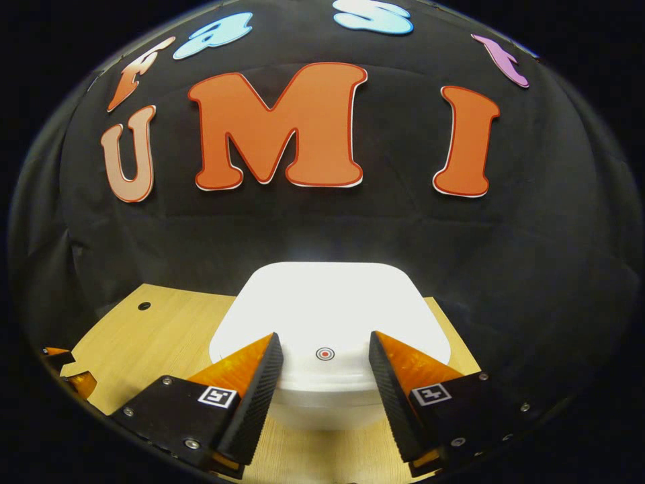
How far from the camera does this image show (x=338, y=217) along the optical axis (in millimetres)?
439

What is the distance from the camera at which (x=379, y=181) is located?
0.391 m

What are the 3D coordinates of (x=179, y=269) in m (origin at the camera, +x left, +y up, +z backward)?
(0.449, -0.095, -0.563)

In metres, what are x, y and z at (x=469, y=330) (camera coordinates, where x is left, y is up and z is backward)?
(-0.490, -0.326, -0.532)

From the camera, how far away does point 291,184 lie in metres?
0.399

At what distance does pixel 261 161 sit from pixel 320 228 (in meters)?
0.196

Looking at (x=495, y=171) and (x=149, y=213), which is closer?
(x=495, y=171)

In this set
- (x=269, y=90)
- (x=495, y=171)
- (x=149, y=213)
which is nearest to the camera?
(x=269, y=90)

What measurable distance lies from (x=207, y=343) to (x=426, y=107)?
742 millimetres

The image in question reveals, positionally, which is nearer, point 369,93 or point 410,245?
point 369,93

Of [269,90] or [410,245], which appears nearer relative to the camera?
[269,90]

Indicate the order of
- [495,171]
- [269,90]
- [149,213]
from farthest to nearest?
[149,213]
[495,171]
[269,90]

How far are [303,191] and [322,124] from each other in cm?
15.2

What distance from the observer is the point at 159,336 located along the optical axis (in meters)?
0.400

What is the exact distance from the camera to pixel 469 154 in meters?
0.333

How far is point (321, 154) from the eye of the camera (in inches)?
14.12

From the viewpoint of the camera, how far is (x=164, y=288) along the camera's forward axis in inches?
24.30

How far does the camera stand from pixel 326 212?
434 mm

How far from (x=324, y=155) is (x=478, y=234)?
42.9 centimetres

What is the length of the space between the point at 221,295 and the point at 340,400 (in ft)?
1.951

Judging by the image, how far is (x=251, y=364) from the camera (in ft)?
0.325

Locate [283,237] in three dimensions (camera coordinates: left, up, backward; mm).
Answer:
(87, 11, -474)

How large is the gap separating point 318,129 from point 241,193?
0.212m
